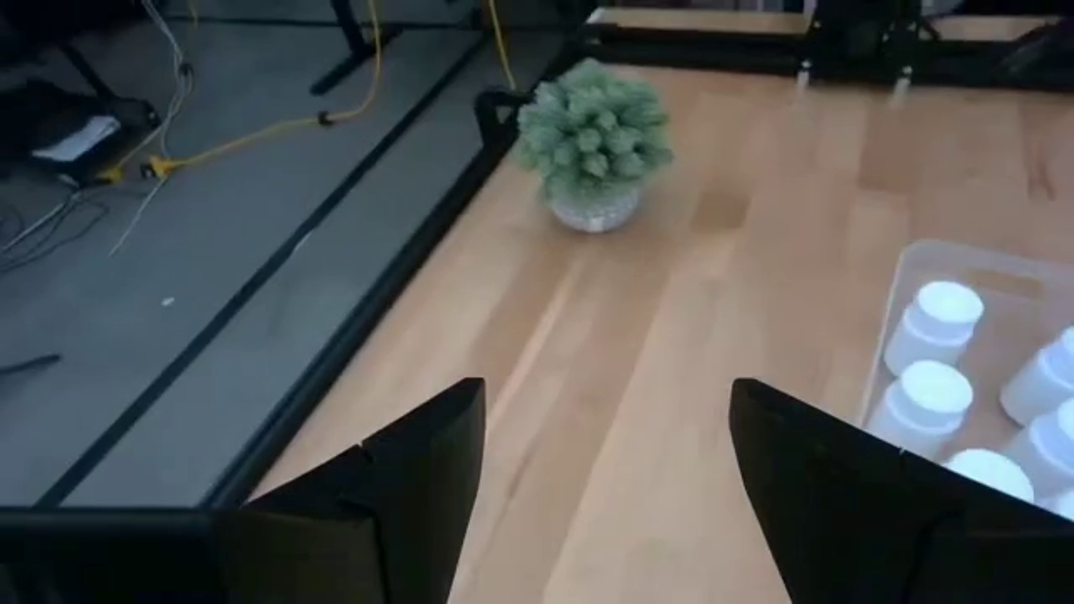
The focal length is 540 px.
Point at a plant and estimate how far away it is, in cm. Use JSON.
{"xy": [594, 116], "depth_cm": 47.5}
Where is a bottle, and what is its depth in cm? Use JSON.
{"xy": [923, 408], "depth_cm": 32.1}
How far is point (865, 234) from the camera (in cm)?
51.1
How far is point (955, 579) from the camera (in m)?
0.052
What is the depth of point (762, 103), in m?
0.680
